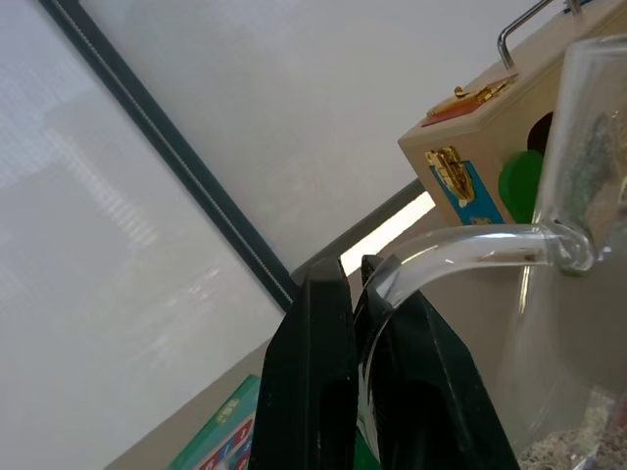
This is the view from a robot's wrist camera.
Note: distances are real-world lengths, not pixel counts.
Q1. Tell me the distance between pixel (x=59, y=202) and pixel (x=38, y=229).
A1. 4.9 centimetres.

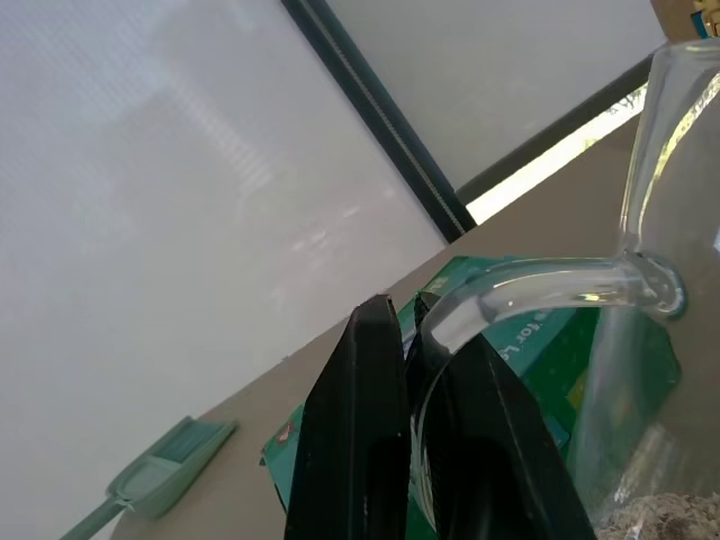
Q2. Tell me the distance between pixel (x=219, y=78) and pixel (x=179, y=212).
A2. 19.3 centimetres.

